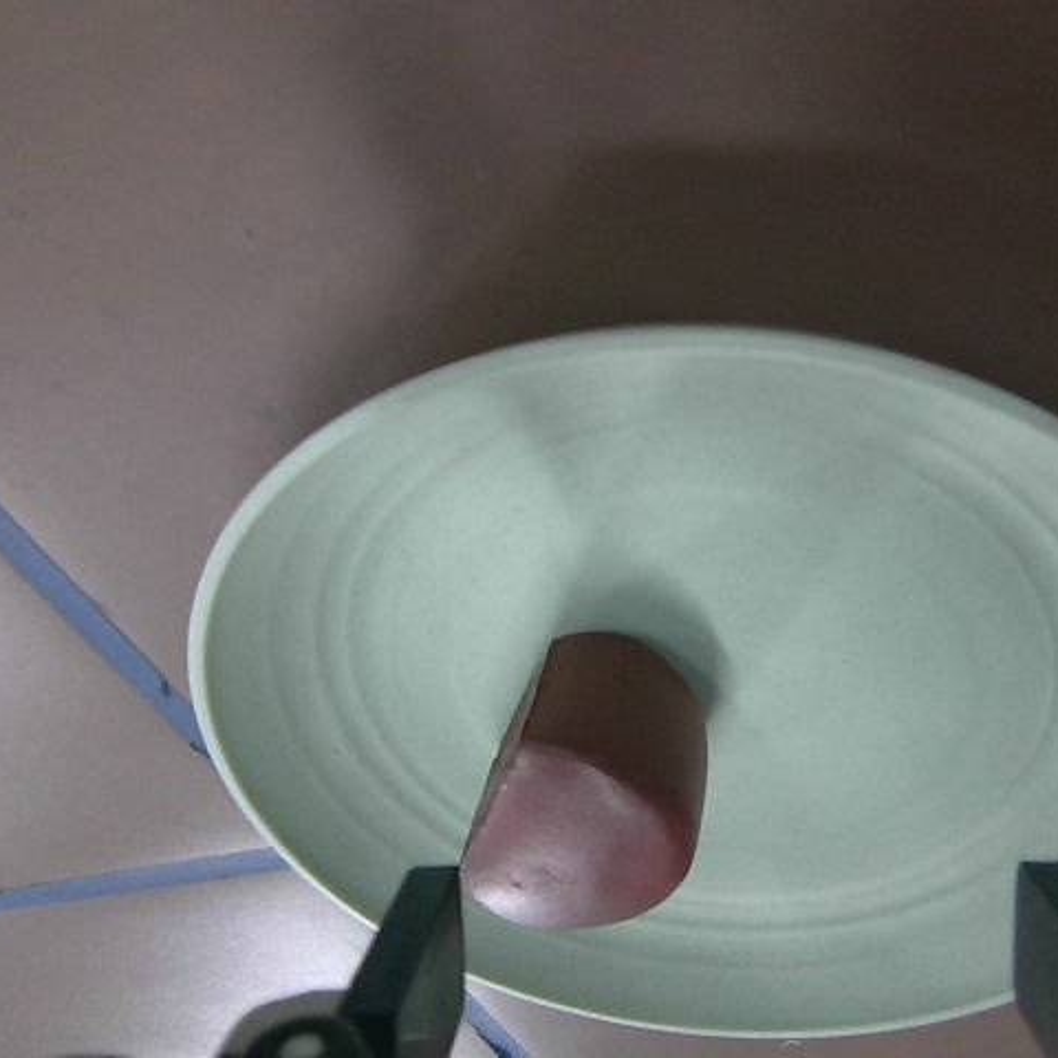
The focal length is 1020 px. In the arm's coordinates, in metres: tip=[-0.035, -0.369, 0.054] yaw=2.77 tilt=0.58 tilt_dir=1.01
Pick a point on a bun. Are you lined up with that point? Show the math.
Bun: at (591, 783)
Going straight down, the gripper lands at: (748, 650)
Gap right in the picture ≈ -0.026 m
Gap up in the picture ≈ 0.001 m
Picture right, in the arm's axes = (cos(yaw), sin(yaw)) = (cos(2.77), sin(2.77)) = (-0.932, 0.363)
Picture up, in the arm's axes = (-sin(yaw), cos(yaw)) = (-0.363, -0.932)
Move = gap right × picture right + gap up × picture up = -0.026 × (-0.932, 0.363) + 0.001 × (-0.363, -0.932) = (0.024, -0.010) m
Goal = tip + move = (-0.035, -0.369) + (0.024, -0.010) = (-0.011, -0.379) m
Length of the move = √(0.024² + (-0.010)²) = 0.026 m
Lined up (within 0.02 m)? 0.026 ≥ 0.02, so no
